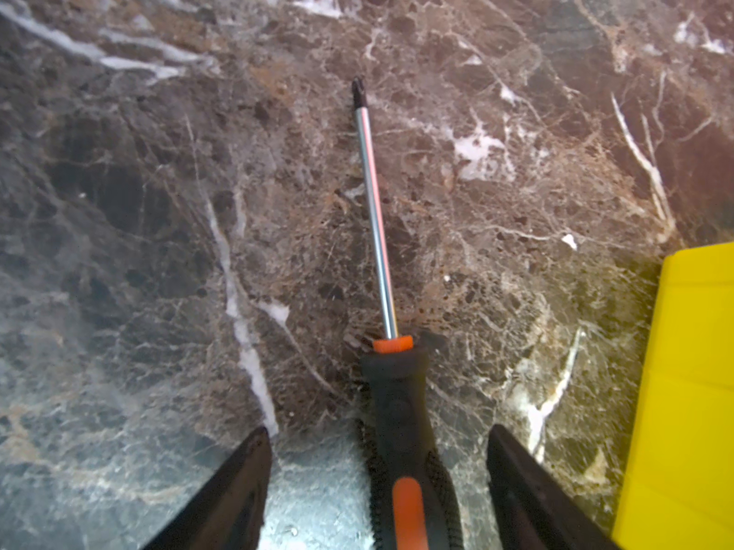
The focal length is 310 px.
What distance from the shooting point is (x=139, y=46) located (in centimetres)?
11.8

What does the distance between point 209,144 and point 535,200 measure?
147 mm

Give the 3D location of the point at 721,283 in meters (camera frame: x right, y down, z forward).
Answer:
(0.159, 0.003, 0.131)

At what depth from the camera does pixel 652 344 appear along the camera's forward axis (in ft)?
0.495

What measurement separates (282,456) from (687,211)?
0.793 ft

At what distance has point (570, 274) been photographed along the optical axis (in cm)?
14.9

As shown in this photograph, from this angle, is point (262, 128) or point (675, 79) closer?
point (262, 128)

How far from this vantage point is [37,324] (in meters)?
0.105

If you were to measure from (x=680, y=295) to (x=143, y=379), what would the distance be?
0.235 metres

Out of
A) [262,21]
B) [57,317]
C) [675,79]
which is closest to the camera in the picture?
[57,317]

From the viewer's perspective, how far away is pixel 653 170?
0.545 feet

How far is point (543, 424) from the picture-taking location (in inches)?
5.47

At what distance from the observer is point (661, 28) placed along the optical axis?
17.7cm

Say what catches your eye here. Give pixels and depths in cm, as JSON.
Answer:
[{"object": "small screwdriver", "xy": [395, 381], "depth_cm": 10.7}]

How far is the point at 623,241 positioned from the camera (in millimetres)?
157

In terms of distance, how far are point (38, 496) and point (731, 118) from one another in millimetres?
377

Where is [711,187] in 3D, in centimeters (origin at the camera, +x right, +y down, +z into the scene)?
(20.6, -4.9, 17.4)

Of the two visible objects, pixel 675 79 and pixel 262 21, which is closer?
pixel 262 21
